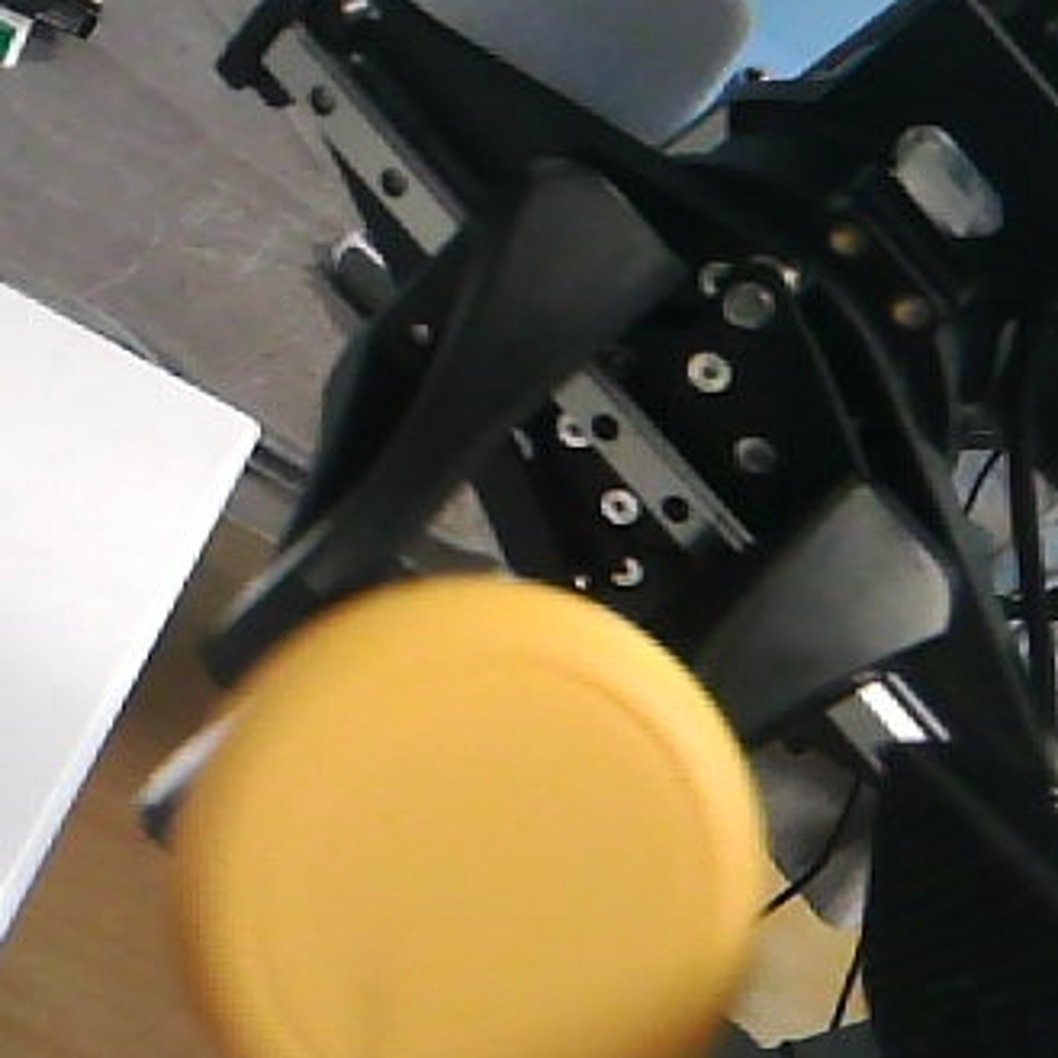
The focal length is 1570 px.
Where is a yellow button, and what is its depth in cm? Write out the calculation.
Pixel: (474, 869)
Endpoints: (206, 764), (726, 1004)
Size in the image = √((726 − 206)² + (1004 − 764)²) = 573 px
Physical size ≈ 3.5 cm
Depth = focal length × physical size / size in the image = 1570 × 3.5 / 573 = 9.6 cm
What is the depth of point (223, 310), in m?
1.152
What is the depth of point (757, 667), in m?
0.174
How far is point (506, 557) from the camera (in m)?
0.216
